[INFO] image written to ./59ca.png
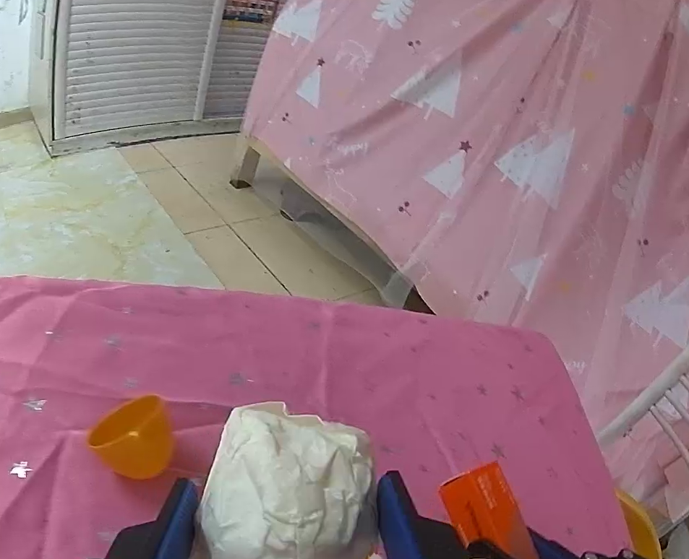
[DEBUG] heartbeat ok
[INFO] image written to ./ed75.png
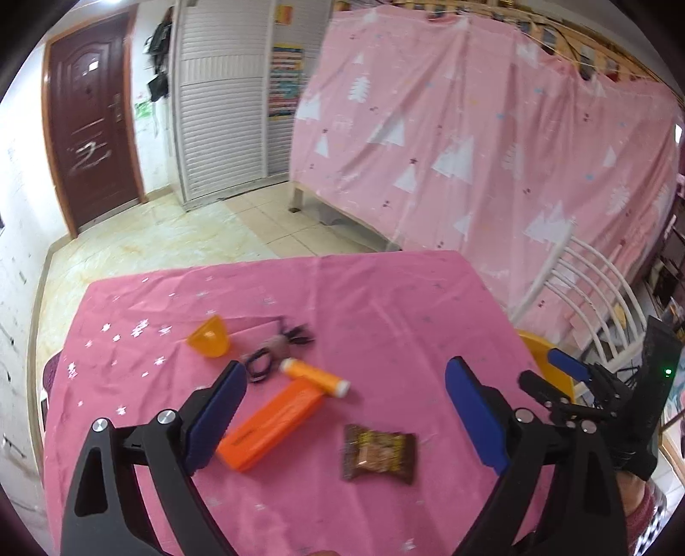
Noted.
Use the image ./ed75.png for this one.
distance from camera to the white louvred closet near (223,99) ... 1.39 m
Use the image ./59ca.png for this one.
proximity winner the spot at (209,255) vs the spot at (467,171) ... the spot at (467,171)
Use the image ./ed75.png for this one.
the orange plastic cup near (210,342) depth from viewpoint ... 0.21 m
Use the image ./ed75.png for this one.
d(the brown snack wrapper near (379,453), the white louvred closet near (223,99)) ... 2.16 m
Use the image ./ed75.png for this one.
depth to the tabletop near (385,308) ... 0.29 m
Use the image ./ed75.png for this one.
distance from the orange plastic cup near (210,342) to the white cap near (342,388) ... 0.12 m
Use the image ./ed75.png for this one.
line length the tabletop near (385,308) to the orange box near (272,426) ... 0.18 m
